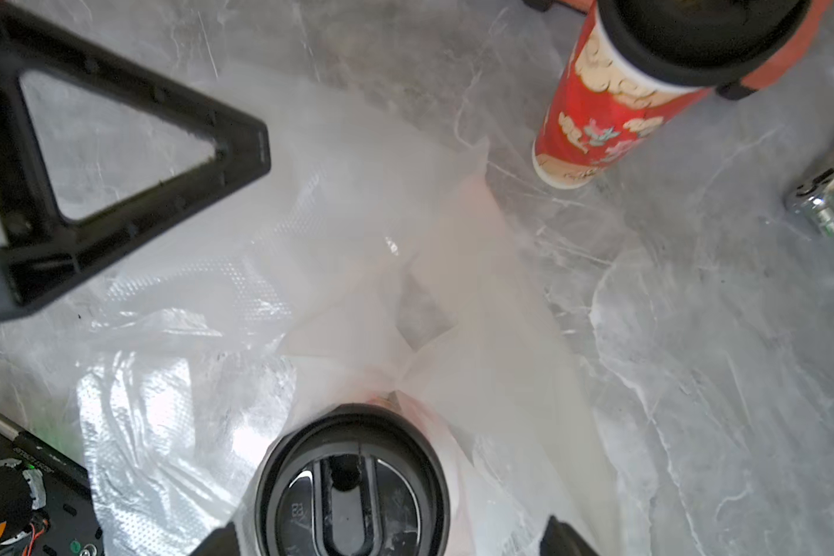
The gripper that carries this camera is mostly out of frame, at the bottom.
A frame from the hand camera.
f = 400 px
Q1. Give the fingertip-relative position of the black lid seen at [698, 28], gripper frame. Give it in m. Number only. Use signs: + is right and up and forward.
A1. (0.131, 0.118, 0.138)

